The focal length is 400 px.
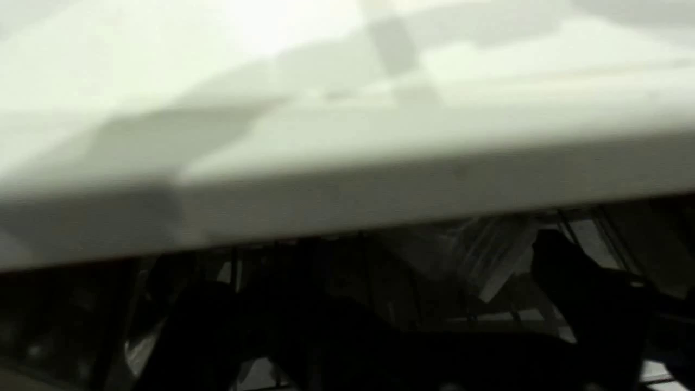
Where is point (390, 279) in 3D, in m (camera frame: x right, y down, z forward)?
(0.023, 0.047, 0.227)

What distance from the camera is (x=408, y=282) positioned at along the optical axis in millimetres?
224

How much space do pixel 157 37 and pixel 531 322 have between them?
216 mm

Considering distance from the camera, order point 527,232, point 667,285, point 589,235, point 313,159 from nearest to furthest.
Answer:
1. point 313,159
2. point 527,232
3. point 667,285
4. point 589,235

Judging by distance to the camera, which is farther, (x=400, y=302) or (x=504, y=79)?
(x=400, y=302)

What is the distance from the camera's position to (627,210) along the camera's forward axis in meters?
0.217

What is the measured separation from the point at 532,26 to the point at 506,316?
0.617ft

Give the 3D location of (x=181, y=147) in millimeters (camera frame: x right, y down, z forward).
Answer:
(-21, -6, 49)

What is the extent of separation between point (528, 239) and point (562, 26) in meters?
0.125

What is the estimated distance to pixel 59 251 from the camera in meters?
0.054

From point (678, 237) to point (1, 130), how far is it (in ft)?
0.812

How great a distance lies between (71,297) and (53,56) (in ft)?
0.379

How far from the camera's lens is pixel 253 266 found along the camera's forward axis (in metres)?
0.238

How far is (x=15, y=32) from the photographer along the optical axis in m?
0.065

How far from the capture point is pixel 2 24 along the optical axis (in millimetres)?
66

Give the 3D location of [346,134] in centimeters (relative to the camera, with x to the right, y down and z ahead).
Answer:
(-0.1, -0.8, 5.0)

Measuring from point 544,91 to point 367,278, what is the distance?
0.612 ft

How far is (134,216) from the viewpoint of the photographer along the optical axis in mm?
51

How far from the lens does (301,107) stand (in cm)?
5.2

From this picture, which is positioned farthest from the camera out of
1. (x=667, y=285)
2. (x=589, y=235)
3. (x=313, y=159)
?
(x=589, y=235)

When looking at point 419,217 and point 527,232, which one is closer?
point 419,217

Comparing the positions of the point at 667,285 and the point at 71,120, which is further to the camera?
the point at 667,285

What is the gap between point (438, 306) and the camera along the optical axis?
217 mm
